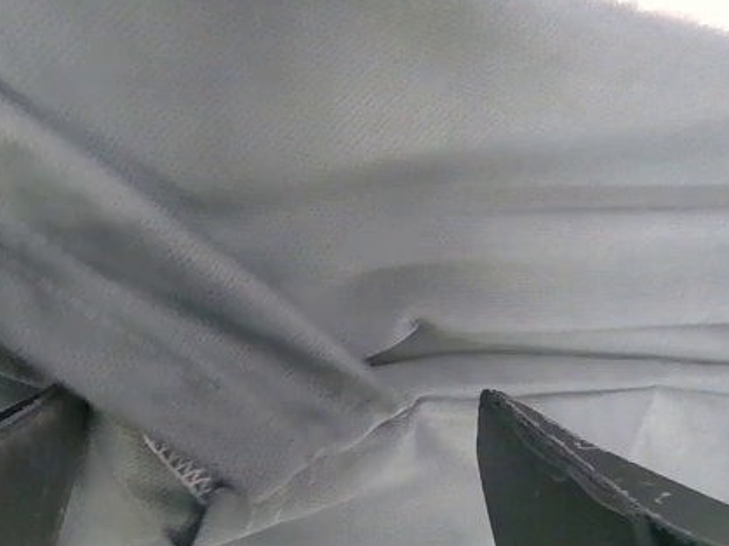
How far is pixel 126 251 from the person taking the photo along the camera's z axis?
0.138 metres

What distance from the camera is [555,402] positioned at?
8.67 inches

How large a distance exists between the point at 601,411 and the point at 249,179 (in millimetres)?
148

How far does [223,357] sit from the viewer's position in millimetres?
151

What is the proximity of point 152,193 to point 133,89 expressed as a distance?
2.1 centimetres

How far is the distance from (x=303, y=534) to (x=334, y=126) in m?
0.114

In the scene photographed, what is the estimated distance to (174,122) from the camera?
0.463ft

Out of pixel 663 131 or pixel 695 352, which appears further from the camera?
pixel 695 352

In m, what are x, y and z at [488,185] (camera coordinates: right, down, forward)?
(0.032, -0.023, 0.183)

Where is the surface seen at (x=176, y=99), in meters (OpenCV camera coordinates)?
(-0.039, -0.036, 0.140)

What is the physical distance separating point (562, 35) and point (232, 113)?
9.0 cm

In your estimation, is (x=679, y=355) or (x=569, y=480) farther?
(x=679, y=355)

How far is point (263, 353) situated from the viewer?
157 millimetres

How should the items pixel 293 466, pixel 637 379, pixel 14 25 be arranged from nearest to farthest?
pixel 14 25 → pixel 293 466 → pixel 637 379

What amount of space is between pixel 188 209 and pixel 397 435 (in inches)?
3.37

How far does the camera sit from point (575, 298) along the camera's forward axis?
0.671ft

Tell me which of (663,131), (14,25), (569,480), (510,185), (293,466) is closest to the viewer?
(569,480)

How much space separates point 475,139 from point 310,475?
0.317 ft

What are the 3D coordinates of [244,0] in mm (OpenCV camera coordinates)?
(-25, -56, 141)

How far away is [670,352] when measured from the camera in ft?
0.797

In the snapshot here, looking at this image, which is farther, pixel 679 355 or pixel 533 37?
pixel 679 355

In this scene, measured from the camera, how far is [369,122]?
0.163m

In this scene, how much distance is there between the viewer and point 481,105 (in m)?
0.176
